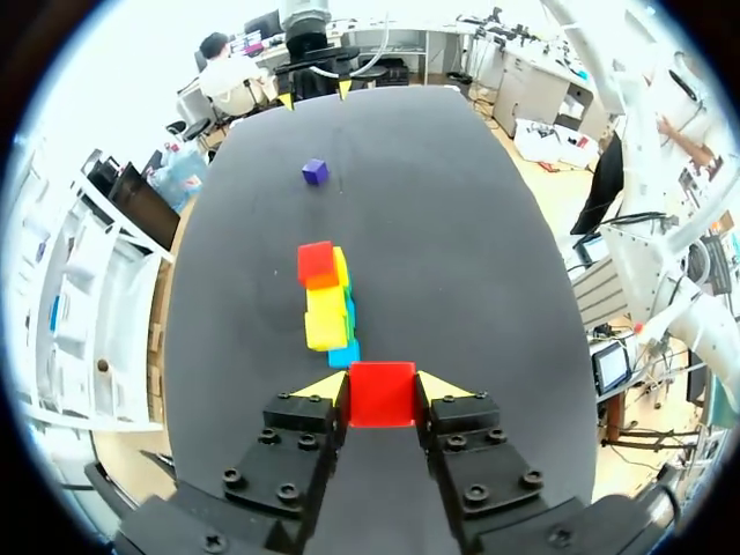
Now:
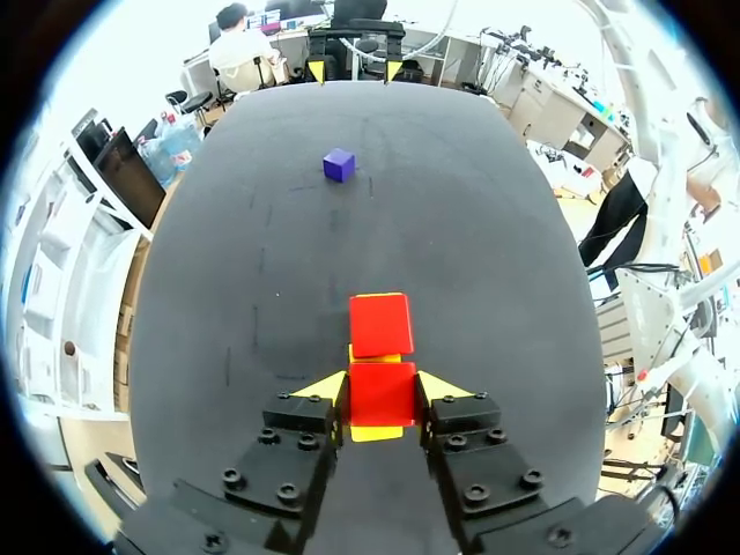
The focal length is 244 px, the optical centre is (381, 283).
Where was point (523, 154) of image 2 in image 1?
[486, 135]
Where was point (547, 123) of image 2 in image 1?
[533, 99]
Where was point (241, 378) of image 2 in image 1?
[248, 346]
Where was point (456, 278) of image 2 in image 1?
[413, 249]
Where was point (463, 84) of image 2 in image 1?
[448, 75]
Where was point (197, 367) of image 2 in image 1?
[215, 343]
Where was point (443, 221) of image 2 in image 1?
[402, 205]
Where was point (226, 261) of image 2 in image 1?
[233, 261]
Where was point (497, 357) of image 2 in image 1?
[456, 313]
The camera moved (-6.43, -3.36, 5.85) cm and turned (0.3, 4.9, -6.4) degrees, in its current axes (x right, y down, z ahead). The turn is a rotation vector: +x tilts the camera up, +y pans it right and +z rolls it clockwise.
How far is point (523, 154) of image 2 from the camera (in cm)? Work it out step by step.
Same point in image 1: (486, 135)
Lens distortion: too large to triangulate
Estimated depth ≈ 38.8 cm
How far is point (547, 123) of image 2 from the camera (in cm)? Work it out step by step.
Same point in image 1: (533, 99)
Lens distortion: too large to triangulate
Estimated depth ≈ 121.8 cm
